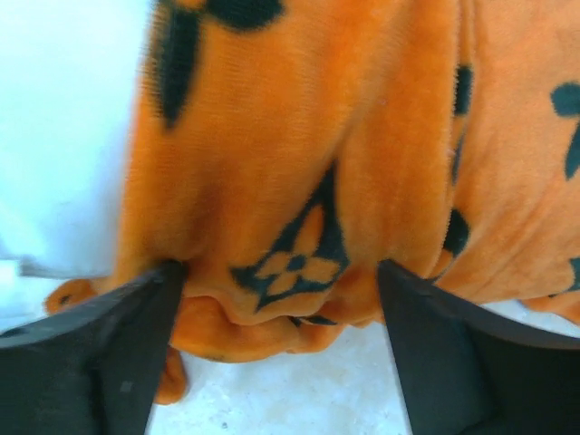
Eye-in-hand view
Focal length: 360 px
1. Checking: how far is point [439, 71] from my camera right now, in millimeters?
Around 118 mm.
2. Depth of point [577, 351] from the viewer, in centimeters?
Around 5.2 cm.
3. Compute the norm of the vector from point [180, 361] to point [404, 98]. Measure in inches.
Around 10.8 in.
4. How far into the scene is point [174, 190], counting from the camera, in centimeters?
Around 11.6 cm.
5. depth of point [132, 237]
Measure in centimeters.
Around 12.2 cm.
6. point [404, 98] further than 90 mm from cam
Yes.
